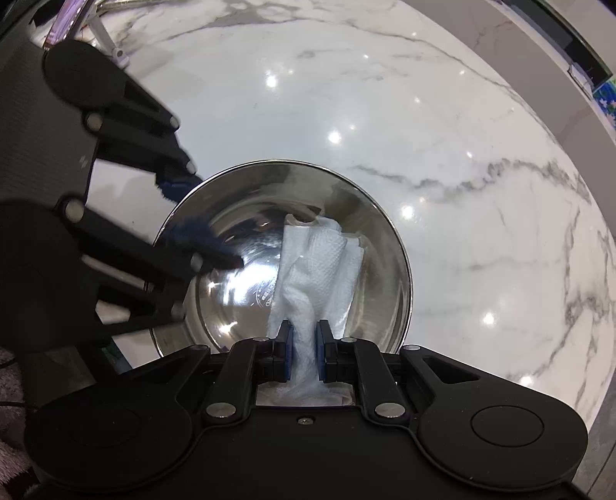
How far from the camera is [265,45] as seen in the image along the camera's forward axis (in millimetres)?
251

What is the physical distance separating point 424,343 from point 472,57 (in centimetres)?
42.2

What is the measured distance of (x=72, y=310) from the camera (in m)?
0.062

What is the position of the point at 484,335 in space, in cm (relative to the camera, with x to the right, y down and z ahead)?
(15.4, 6.6, 20.9)

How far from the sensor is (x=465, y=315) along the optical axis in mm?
211

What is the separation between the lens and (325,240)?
14.4 cm

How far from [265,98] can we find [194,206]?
0.161 metres

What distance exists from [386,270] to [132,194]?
201 millimetres

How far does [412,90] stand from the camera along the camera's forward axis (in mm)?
259

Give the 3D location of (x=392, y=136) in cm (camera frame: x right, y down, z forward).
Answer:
(7.9, -11.3, 23.9)

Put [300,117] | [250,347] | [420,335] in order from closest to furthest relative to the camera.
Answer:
[250,347] → [420,335] → [300,117]

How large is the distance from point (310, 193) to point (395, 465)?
0.429 ft

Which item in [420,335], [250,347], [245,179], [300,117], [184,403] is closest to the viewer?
[184,403]

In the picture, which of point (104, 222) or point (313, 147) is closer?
point (104, 222)

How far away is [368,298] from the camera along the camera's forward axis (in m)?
0.146

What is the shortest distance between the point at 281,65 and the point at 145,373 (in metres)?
0.290

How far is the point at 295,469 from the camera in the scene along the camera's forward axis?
0.133 feet

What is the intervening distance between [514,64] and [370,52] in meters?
1.123

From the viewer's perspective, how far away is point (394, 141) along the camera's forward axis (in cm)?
23.8

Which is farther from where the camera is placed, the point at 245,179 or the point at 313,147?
the point at 313,147

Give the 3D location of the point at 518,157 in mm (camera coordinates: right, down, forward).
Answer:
(256, -123, 264)

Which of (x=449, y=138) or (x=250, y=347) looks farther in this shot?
(x=449, y=138)

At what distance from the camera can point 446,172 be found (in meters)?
0.239
